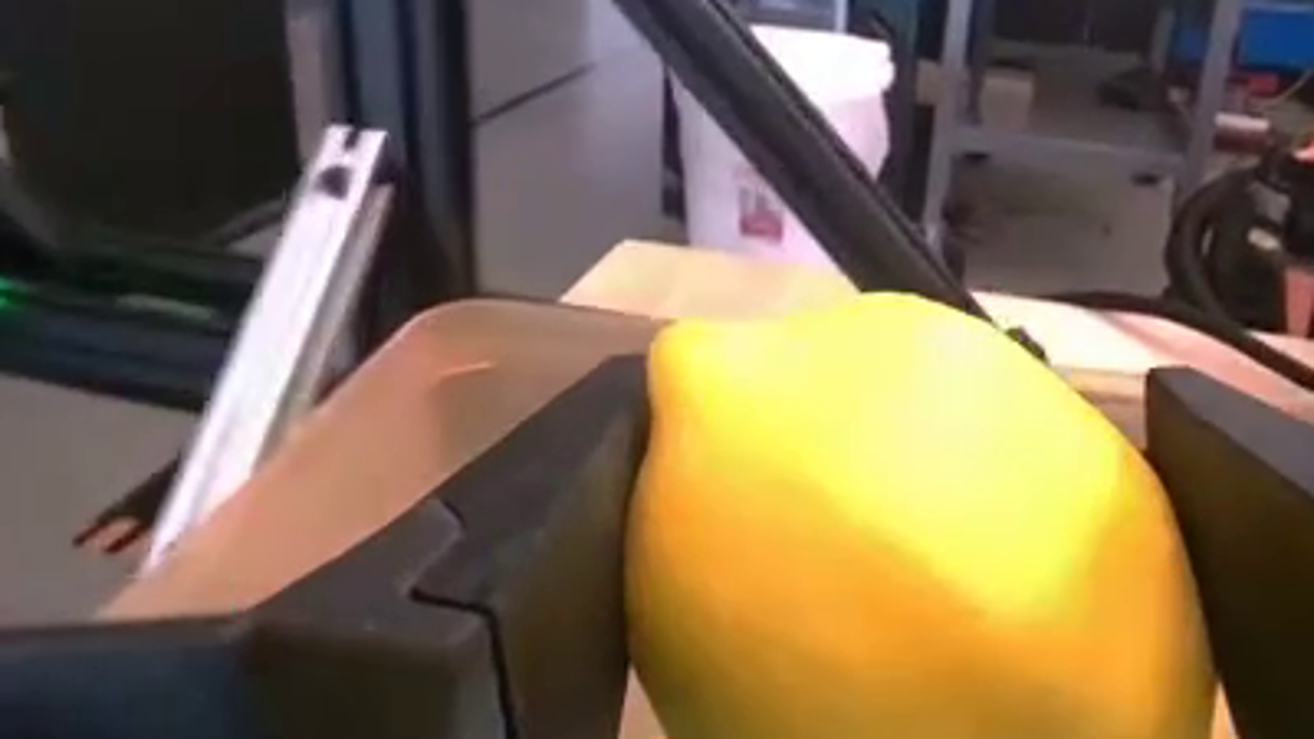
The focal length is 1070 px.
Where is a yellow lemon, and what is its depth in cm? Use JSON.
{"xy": [908, 537], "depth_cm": 8.1}
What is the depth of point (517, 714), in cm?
7.2
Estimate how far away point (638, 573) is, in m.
0.090
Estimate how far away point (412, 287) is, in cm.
33.0
